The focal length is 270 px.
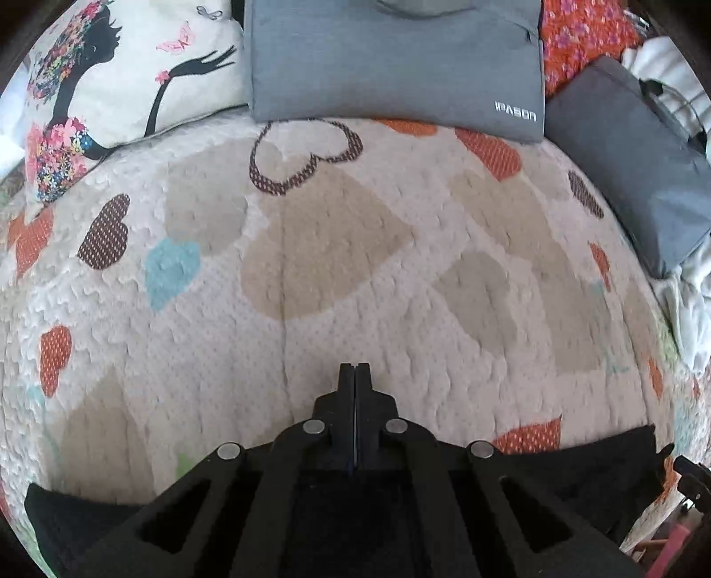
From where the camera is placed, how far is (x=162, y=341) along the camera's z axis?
13.8 cm

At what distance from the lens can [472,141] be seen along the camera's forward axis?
245 mm

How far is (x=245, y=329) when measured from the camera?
14.5cm

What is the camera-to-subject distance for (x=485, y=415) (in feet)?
0.432

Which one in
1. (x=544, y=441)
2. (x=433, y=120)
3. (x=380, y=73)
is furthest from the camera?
(x=433, y=120)

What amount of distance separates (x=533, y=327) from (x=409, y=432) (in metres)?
0.137

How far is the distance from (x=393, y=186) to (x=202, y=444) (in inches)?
8.48

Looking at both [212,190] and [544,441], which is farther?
[212,190]

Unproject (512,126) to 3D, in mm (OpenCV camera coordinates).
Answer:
(199, -217, 250)

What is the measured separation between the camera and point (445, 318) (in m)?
0.154

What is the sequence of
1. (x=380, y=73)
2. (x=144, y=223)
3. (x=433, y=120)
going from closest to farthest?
1. (x=144, y=223)
2. (x=380, y=73)
3. (x=433, y=120)

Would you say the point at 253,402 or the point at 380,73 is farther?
the point at 380,73

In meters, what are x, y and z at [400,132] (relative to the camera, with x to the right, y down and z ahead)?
(0.046, -0.166, 0.233)

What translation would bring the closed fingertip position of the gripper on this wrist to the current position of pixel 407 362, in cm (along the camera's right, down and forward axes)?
(2.9, -0.1, 1.1)

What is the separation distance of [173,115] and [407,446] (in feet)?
1.082

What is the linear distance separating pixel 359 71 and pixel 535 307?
265 millimetres

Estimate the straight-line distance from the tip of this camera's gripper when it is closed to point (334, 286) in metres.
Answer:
0.051

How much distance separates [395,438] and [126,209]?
0.878 ft

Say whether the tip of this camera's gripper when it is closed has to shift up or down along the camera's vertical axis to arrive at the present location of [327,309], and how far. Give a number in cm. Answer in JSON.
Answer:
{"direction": "up", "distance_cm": 2.9}

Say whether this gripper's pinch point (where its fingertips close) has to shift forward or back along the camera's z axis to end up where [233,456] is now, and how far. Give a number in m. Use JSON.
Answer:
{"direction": "back", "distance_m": 0.066}

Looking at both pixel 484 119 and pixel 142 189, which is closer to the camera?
pixel 142 189

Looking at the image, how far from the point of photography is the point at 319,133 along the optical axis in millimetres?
219

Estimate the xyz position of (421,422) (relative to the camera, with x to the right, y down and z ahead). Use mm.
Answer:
(35, 64, 128)

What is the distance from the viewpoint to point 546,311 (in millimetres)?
168

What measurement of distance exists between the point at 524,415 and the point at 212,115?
15.44 inches

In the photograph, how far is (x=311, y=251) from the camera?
16.7cm

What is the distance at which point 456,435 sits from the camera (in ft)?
0.415
